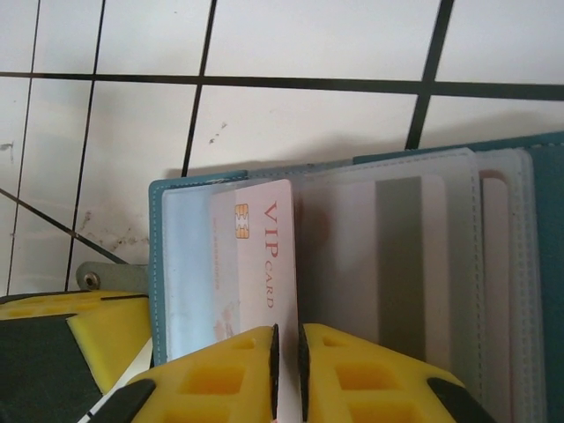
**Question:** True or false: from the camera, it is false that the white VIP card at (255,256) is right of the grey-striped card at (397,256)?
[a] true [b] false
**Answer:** a

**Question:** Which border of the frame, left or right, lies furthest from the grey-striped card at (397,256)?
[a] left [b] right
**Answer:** a

